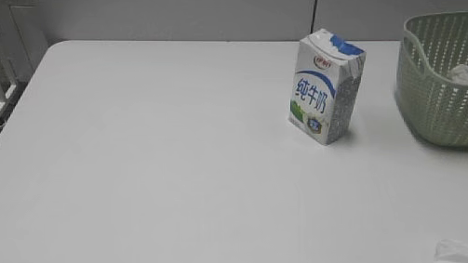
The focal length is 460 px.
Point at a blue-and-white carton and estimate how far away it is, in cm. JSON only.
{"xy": [328, 70], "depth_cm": 46.4}
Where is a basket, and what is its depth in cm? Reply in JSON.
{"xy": [447, 111], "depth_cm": 46.9}
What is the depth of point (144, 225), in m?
0.445
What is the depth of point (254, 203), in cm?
46.4
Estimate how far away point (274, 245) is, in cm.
42.7
